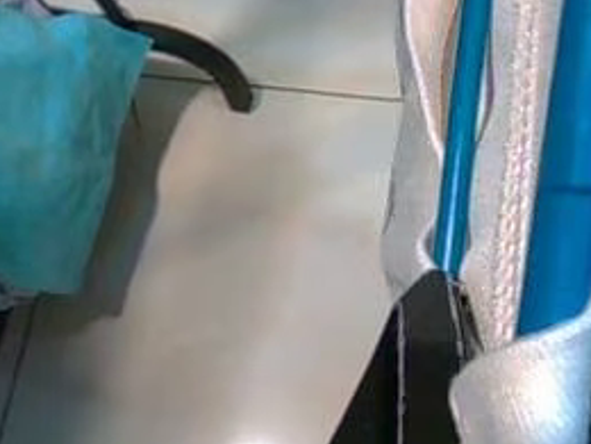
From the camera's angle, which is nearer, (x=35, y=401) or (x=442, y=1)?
(x=442, y=1)

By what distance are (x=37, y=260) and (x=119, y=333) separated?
14.5 centimetres

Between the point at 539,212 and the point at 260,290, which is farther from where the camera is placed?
the point at 260,290

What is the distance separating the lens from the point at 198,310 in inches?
36.58

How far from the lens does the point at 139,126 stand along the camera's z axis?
38.83 inches

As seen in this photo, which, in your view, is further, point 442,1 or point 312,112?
point 312,112

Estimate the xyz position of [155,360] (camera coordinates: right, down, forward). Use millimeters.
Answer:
(-131, 132, 924)

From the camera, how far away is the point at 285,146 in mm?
968

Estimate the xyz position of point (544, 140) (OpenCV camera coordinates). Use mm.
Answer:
(18, -6, 66)

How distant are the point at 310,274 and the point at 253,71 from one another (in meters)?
0.220

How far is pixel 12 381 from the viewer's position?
0.934 meters

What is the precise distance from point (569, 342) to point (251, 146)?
920 millimetres

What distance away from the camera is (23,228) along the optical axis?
79.8 cm

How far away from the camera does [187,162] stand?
96.7cm

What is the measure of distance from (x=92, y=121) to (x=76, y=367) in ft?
0.856

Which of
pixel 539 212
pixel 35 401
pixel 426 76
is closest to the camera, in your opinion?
pixel 539 212

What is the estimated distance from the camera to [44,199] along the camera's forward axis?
2.610ft

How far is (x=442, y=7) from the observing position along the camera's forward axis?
151 mm

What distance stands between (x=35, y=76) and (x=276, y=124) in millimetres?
264

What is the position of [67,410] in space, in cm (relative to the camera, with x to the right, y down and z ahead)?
(-21.4, 17.8, 92.7)

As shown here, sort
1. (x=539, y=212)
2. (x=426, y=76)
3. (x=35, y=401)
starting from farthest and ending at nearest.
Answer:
(x=35, y=401)
(x=426, y=76)
(x=539, y=212)

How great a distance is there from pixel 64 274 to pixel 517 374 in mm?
815

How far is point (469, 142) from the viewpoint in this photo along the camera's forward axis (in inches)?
5.14
